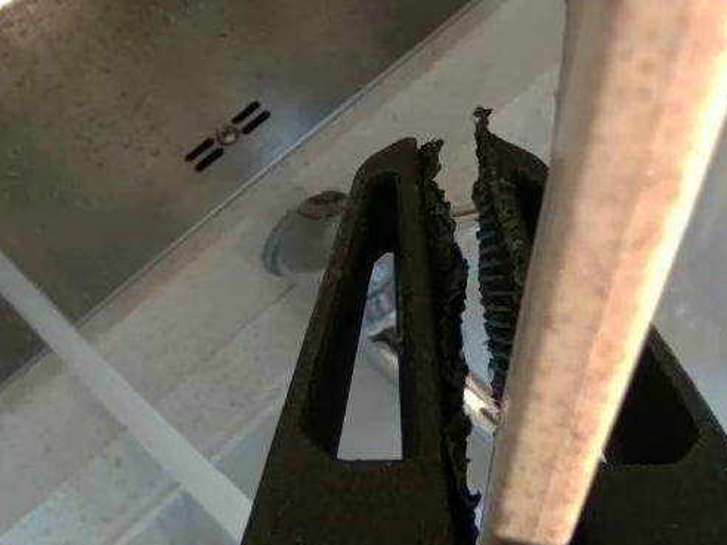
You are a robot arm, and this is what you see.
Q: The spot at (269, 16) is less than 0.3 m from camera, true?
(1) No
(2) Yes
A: 1
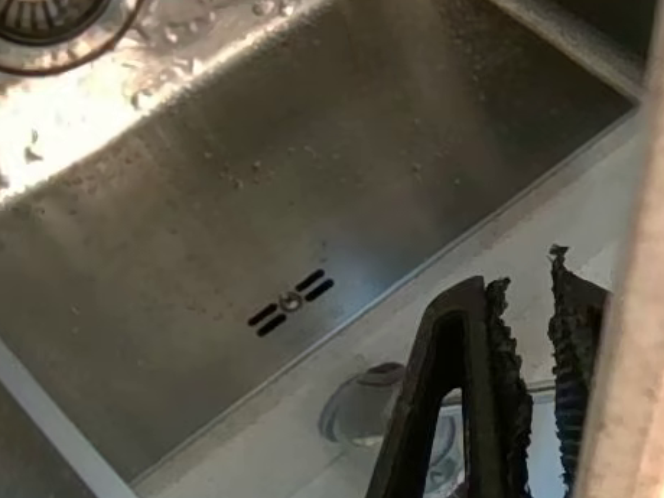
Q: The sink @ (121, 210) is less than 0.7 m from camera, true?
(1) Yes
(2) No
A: 1
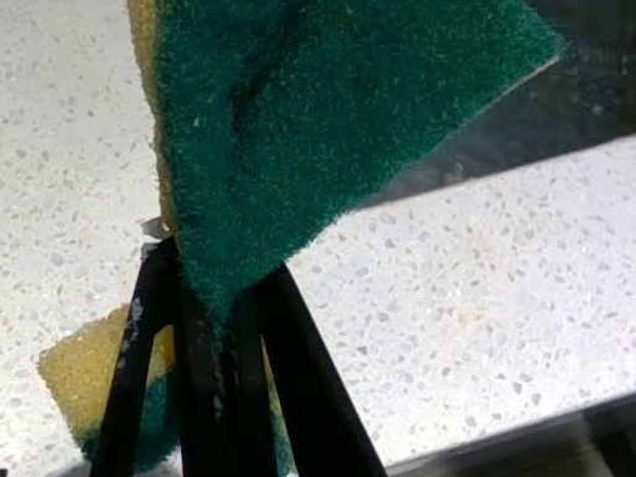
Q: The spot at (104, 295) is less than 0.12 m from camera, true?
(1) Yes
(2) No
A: 2
